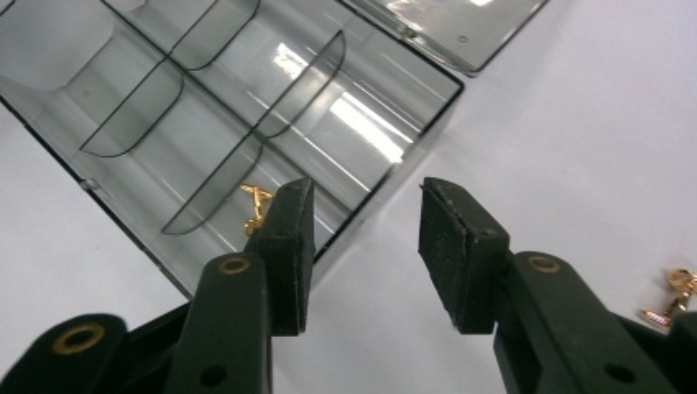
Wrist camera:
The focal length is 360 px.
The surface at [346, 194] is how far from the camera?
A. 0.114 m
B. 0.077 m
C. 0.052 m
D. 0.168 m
D
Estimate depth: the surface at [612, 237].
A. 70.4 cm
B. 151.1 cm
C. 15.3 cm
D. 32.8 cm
C
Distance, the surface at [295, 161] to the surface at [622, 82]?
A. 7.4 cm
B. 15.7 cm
B
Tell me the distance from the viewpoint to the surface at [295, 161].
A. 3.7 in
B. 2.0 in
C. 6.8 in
C
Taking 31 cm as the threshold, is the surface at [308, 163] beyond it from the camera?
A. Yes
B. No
B
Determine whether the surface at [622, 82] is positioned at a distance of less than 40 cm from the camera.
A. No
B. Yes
B
